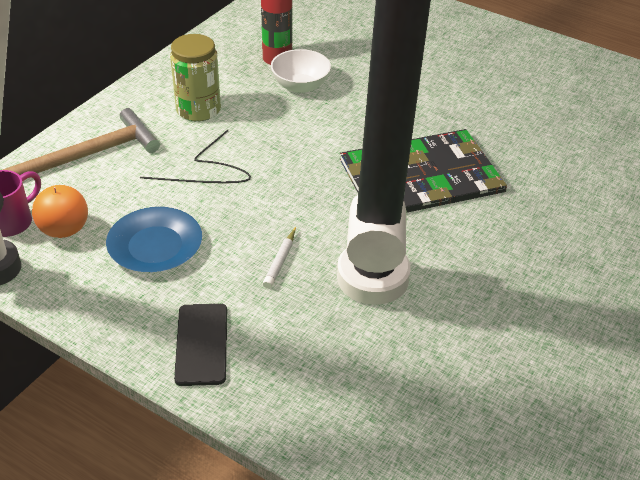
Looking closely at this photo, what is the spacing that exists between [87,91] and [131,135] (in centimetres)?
48.8

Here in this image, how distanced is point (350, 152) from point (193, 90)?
0.298 m

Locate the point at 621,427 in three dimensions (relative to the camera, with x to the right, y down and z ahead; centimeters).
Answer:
(39.4, 24.5, 119.2)

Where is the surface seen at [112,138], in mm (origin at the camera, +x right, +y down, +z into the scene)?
(-359, -176, 1580)

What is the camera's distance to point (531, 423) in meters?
1.194

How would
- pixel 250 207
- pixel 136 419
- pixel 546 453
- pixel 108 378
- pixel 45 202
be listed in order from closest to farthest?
pixel 546 453, pixel 108 378, pixel 45 202, pixel 250 207, pixel 136 419

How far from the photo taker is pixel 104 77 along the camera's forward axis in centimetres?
205.2

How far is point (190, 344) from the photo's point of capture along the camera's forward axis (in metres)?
1.268

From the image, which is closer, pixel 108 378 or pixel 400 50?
pixel 400 50

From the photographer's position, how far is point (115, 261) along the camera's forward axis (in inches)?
53.95

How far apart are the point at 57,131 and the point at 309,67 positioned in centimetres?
48.9

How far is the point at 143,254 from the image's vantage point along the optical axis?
1401 mm

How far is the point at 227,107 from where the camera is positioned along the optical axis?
1690 mm

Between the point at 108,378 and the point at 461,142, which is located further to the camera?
the point at 461,142

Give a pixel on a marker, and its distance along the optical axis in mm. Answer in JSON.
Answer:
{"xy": [279, 261], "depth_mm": 1380}

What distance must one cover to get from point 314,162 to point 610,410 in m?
0.648

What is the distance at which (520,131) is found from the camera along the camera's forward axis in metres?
1.654

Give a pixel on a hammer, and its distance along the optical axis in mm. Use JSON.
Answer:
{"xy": [94, 145], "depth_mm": 1566}

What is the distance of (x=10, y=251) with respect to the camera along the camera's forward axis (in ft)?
4.449
